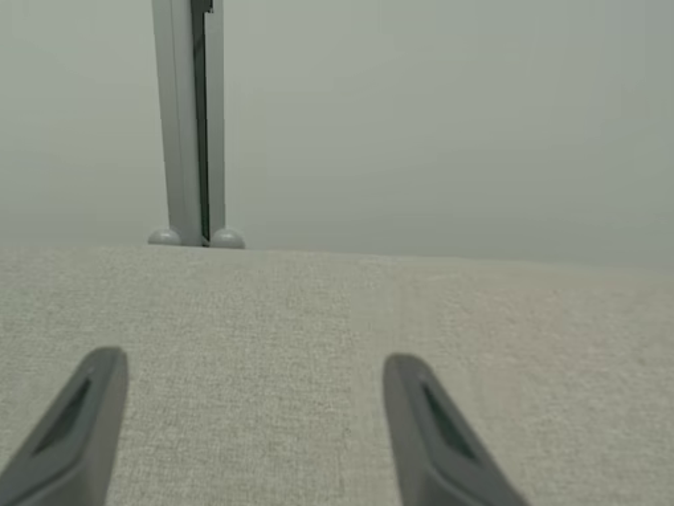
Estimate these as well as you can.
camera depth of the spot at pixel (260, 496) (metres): 0.226
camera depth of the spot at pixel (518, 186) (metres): 0.715
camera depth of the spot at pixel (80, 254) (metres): 0.406
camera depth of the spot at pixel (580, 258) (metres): 0.746
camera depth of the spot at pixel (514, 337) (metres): 0.346
